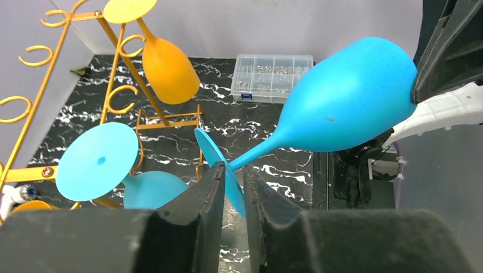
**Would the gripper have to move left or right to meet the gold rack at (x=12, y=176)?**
left

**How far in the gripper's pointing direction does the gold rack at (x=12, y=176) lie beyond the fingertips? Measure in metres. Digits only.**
0.030

